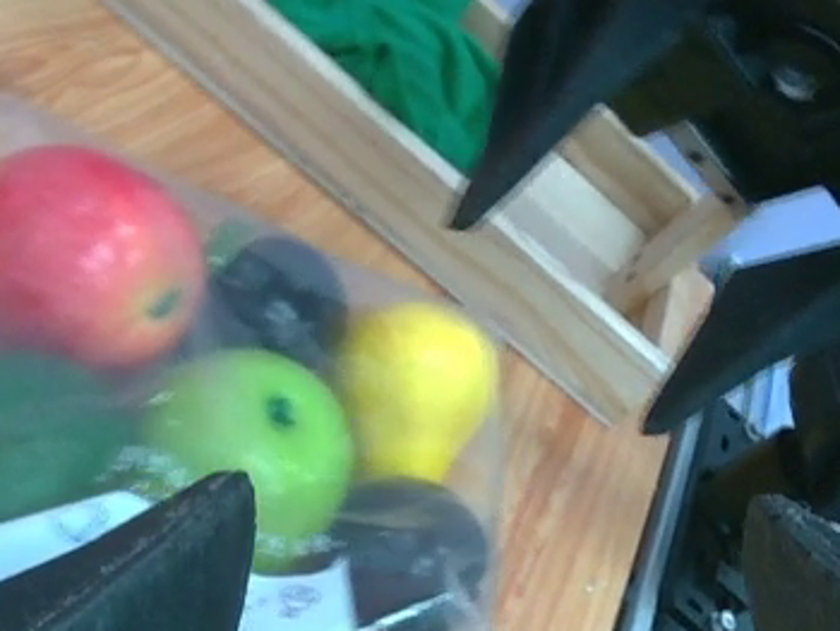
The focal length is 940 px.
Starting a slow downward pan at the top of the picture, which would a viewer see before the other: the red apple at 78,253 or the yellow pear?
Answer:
the red apple
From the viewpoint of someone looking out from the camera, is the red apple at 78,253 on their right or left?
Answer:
left
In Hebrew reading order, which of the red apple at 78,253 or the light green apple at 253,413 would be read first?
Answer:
the light green apple
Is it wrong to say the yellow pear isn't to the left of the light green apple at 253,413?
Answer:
no
